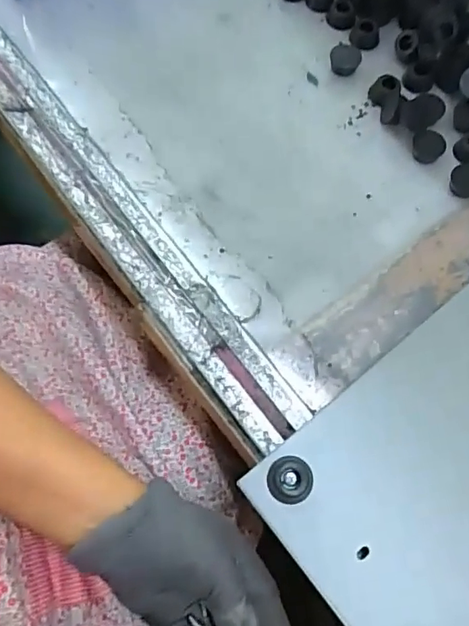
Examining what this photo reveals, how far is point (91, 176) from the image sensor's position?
0.384 m

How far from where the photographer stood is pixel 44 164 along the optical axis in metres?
0.387

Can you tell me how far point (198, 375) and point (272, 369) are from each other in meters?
0.047

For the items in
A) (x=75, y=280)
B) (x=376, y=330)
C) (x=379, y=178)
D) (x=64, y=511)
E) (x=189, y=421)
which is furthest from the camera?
(x=75, y=280)

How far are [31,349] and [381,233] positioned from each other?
292 millimetres

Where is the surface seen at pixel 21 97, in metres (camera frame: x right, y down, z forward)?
(-0.161, -0.164, 0.409)

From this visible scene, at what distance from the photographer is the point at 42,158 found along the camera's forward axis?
38.9cm

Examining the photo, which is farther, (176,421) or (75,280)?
(75,280)

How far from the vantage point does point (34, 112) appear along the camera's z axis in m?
0.402

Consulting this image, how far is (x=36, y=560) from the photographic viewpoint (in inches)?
14.11

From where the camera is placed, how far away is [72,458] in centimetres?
32.0

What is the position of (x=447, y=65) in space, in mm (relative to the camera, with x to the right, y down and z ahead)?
(168, -195, 394)

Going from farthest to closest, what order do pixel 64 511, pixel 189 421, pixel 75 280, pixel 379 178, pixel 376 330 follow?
pixel 75 280 → pixel 189 421 → pixel 379 178 → pixel 376 330 → pixel 64 511

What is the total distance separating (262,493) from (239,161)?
241 mm

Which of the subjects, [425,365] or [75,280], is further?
[75,280]

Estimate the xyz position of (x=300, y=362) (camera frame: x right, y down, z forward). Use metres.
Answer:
(0.044, 0.032, 0.336)

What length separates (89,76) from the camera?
42.0 cm

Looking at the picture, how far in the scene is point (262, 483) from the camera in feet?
0.975

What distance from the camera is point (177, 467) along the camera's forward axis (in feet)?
1.330

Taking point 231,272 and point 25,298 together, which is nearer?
point 231,272

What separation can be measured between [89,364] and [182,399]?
7.9cm

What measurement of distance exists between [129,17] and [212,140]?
14.2cm

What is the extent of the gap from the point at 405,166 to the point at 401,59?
0.100m
